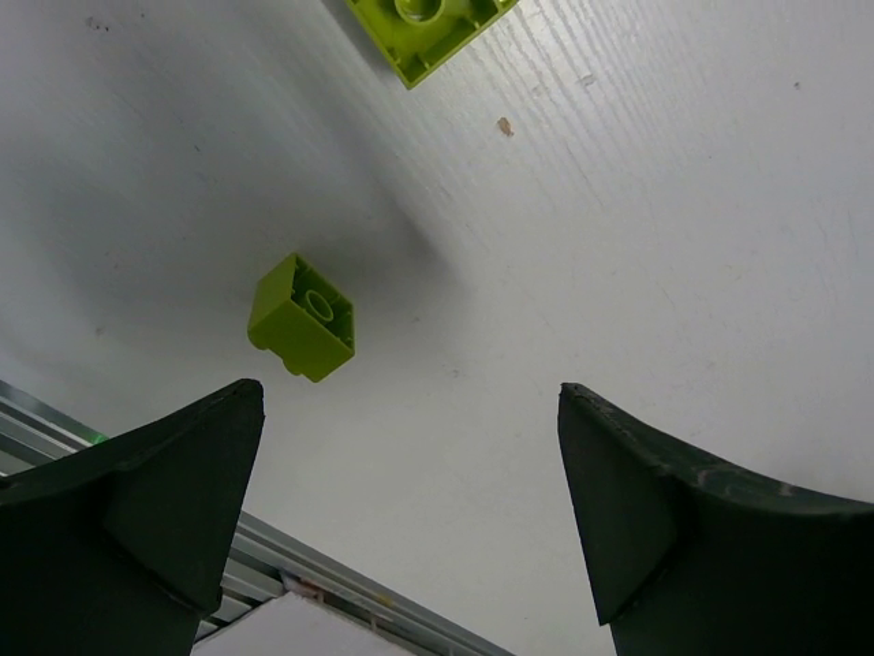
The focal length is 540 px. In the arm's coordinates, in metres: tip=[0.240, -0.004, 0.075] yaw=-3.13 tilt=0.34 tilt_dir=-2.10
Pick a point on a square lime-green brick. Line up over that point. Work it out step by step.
Square lime-green brick: at (302, 320)
Spot straight below the gripper: (382, 280)
Error right in the image ≈ -0.029 m
Error up in the image ≈ 0.004 m
Image right, in the arm's axes = (cos(yaw), sin(yaw)) = (cos(-3.13), sin(-3.13)) = (-1.000, -0.012)
Image up, in the arm's axes = (-sin(yaw), cos(yaw)) = (0.012, -1.000)
Move = error right × image right + error up × image up = -0.029 × (-1.000, -0.012) + 0.004 × (0.012, -1.000) = (0.029, -0.004) m
Target = tip + move = (0.240, -0.004) + (0.029, -0.004) = (0.269, -0.008) m
Distance to move = √(0.029² + (-0.004)²) = 0.029 m
Lined up before the move (within 0.02 m)? 0.029 ≥ 0.02, so no
